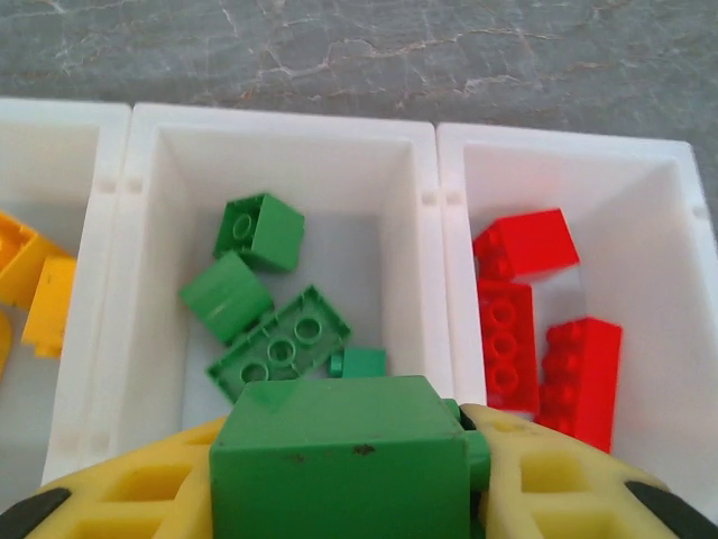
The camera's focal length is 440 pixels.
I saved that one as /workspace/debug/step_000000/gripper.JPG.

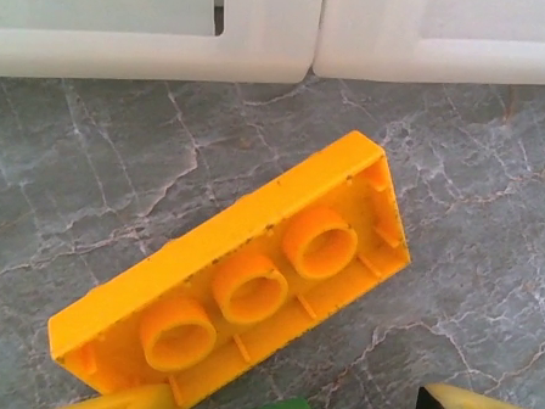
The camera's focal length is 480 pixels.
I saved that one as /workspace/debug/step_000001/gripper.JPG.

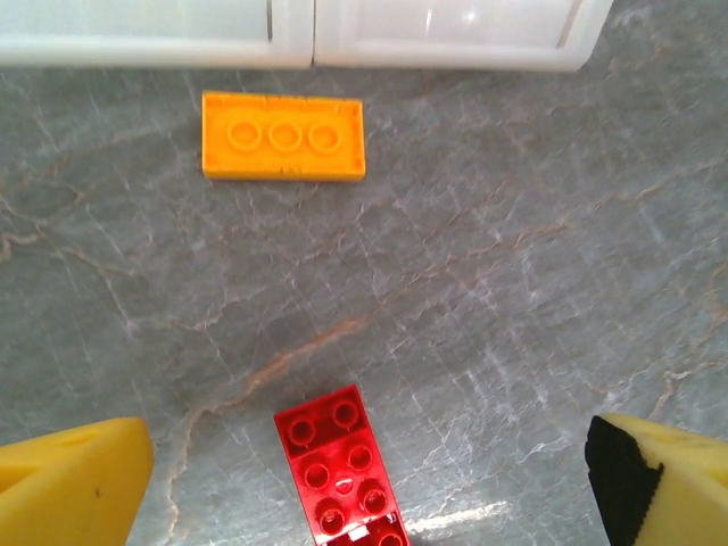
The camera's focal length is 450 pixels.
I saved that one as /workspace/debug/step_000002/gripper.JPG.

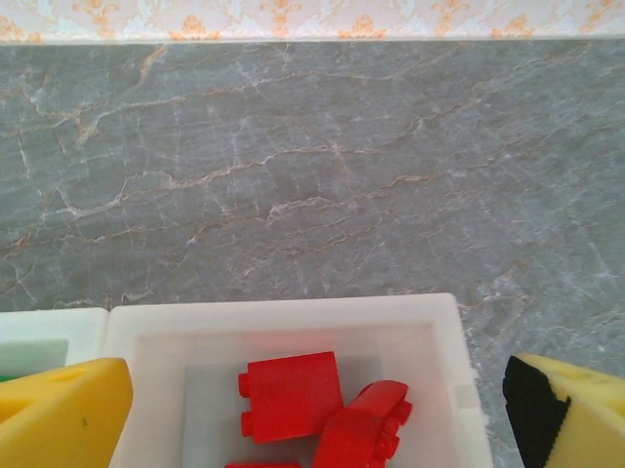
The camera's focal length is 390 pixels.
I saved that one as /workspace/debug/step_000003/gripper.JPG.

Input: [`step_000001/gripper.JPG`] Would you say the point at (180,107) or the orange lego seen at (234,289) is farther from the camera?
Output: point at (180,107)
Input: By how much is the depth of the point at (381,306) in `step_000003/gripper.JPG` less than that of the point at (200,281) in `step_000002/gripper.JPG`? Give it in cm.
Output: 4.2
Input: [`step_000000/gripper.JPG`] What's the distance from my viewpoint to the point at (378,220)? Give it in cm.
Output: 24.5
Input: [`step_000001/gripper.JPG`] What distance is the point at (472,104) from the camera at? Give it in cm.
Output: 11.7
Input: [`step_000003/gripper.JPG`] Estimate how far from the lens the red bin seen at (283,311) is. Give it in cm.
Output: 13.1
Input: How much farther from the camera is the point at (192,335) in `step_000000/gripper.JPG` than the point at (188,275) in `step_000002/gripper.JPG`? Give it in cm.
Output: 4.5
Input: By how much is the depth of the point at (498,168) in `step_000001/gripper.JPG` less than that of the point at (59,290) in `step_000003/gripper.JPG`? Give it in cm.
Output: 9.1
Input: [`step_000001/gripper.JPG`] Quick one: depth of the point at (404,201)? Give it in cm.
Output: 11.3
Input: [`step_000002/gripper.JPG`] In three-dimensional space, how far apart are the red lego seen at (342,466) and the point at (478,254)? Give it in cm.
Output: 10.7
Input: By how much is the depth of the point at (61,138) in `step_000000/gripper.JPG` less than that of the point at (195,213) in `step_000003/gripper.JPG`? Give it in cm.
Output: 6.4
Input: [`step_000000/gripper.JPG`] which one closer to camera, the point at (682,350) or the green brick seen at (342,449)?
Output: green brick seen at (342,449)
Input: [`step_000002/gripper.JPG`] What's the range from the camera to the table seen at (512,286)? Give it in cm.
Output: 20.3
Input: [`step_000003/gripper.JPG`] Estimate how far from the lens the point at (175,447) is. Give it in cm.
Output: 16.1
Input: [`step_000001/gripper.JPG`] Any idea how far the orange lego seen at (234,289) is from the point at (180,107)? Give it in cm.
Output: 4.7
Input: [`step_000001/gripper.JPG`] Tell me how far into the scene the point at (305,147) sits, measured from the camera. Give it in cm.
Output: 11.1
